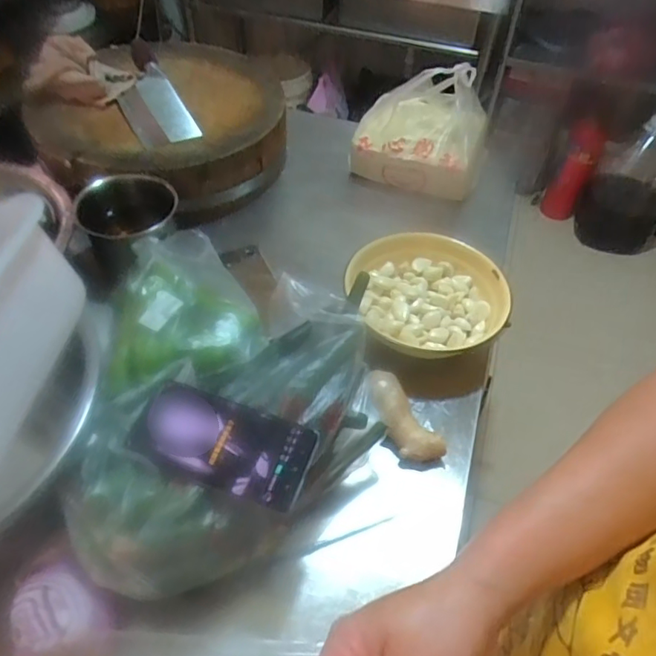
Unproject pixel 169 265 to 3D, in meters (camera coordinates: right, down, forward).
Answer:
(-0.190, -0.075, 0.651)

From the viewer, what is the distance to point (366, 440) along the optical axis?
0.56m

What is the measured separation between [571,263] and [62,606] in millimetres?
1828

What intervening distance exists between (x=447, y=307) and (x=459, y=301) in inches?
0.77

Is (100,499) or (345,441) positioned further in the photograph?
(345,441)

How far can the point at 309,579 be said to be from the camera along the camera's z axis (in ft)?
1.71

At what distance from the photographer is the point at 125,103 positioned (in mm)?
874

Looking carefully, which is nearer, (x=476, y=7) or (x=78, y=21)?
(x=476, y=7)

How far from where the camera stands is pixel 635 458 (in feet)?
1.04

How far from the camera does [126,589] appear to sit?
437 millimetres

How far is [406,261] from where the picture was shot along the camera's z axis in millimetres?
767

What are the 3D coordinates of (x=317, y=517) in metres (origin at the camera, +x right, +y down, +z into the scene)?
(-0.011, 0.196, 0.572)

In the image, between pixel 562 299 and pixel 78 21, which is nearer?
pixel 562 299

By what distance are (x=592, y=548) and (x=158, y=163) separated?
711 millimetres

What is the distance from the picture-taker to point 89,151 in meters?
0.78

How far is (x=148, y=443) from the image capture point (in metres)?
0.48

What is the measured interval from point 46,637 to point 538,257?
5.923 feet

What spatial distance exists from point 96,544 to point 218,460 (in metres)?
0.11

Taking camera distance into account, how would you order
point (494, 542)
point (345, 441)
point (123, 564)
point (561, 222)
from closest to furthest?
point (494, 542), point (123, 564), point (345, 441), point (561, 222)

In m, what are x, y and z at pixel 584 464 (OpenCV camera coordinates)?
(0.152, 0.081, 0.323)

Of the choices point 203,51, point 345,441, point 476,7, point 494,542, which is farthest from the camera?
point 476,7

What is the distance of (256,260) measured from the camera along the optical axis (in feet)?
2.63

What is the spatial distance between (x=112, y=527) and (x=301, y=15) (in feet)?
6.62
